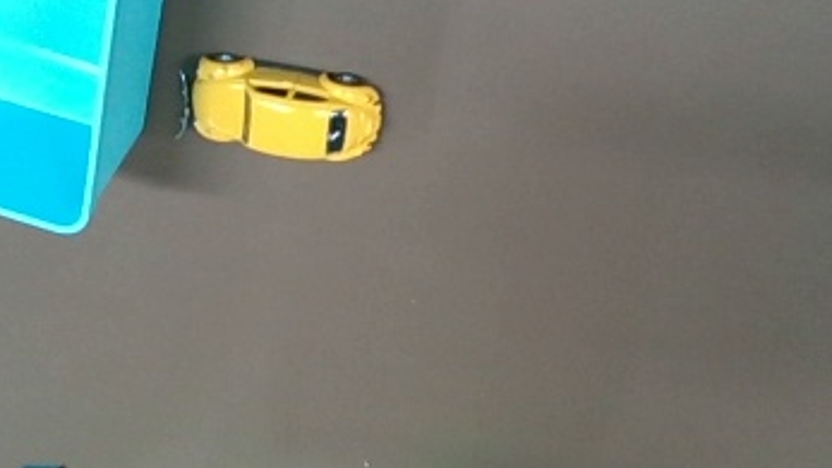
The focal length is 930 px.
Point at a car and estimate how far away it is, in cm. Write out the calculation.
Position in the image: (288, 104)
Edges: (183, 94), (382, 127)
Size in the image = sqrt((382 - 183)**2 + (127 - 94)**2) = 202 px
Real size ~ 11.4 cm
Depth = focal length * real size / size in the image = 930 * 11.4 / 202 = 52.5 cm
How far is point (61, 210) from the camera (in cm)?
45.8
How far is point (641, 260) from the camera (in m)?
0.554
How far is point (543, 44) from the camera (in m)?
0.504
